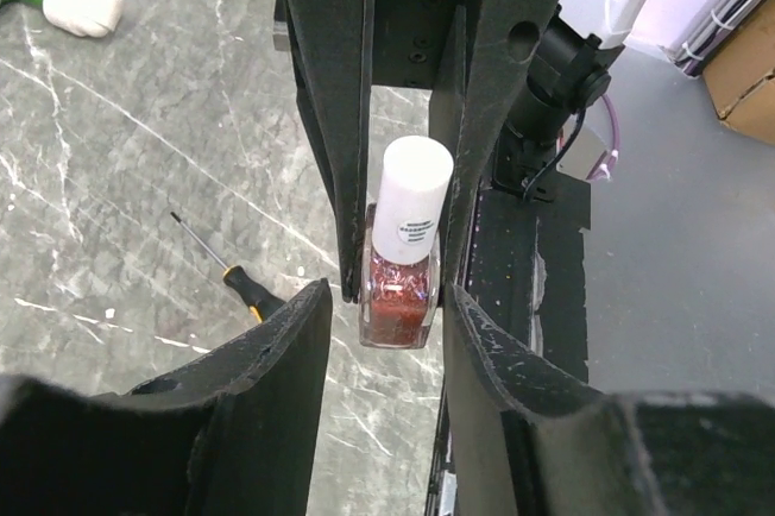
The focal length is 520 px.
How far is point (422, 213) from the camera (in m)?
0.12
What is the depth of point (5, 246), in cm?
37.7
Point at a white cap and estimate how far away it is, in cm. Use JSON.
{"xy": [418, 158], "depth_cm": 11.3}
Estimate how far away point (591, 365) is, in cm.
44.7
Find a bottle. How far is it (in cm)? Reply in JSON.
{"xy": [401, 265], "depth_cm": 13.2}
